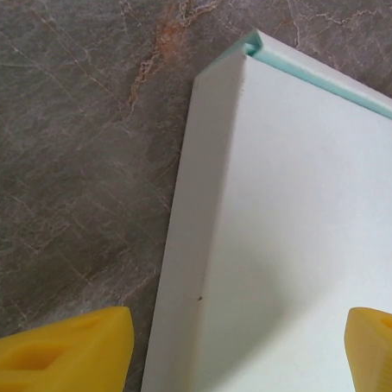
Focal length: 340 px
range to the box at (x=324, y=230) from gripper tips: 1.6 inches
